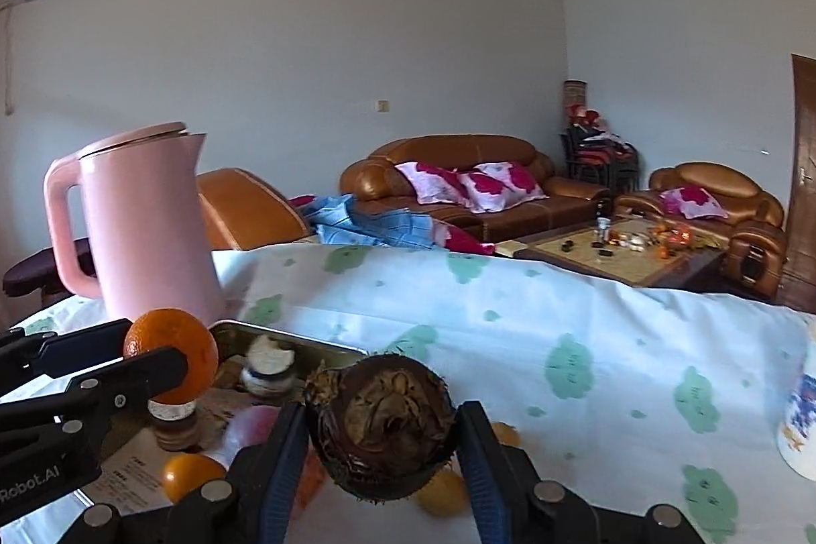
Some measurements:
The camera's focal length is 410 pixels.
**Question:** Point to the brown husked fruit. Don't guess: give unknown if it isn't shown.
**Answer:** column 384, row 424

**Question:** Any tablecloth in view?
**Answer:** yes

